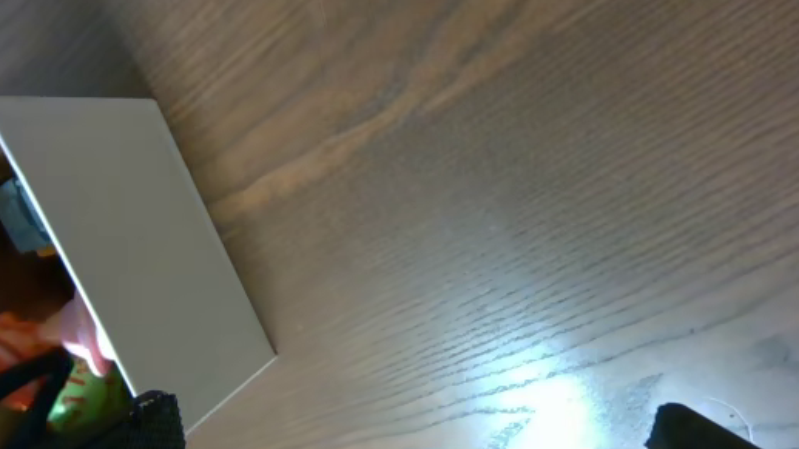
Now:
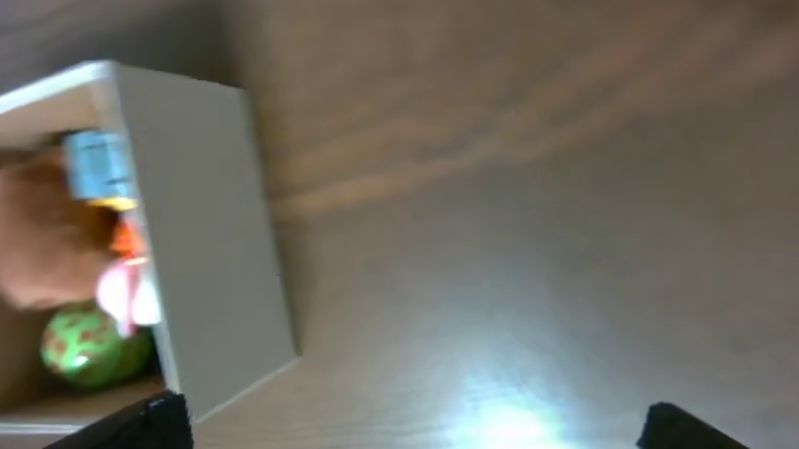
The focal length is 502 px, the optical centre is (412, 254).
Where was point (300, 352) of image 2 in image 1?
[277, 350]
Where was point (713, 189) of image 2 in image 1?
[639, 89]
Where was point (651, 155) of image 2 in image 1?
[571, 68]
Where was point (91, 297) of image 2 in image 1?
[56, 342]
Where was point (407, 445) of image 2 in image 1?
[403, 415]
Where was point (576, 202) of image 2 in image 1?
[507, 135]
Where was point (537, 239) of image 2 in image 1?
[478, 182]
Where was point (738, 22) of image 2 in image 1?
out of view
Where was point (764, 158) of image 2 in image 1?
[683, 45]
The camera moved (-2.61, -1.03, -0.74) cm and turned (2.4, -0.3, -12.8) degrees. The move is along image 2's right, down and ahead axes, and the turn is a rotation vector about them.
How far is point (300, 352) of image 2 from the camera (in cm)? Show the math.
Match in image 1: (277, 350)
Lens distortion: small
Corrected for the turn = (277, 350) rotated by (-2.4, 0.3, 12.8) degrees = (258, 339)
Parallax in x = 258 - 300 = -42 px
Pixels from centre = 258 - 412 = -154 px
Depth = (focal length × move right - pixels from centre × move ahead) / parallax = (502 × (-2.61) - (-154) × (-0.74)) / (-42) = (-1310.22 - 113.96) / (-42) = -1424.18 / (-42) = 33.9 cm
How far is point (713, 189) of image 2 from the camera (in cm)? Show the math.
Match in image 1: (639, 89)
Lens distortion: small
Corrected for the turn = (639, 89) rotated by (-2.4, 0.3, 12.8) degrees = (668, 165)
Parallax in x = 668 - 713 = -45 px
Pixels from centre = 668 - 412 = 256 px
Depth = (focal length × move right - pixels from centre × move ahead) / parallax = (502 × (-2.61) - 256 × (-0.74)) / (-45) = (-1310.22 - (-189.44)) / (-45) = -1120.78 / (-45) = 24.9 cm
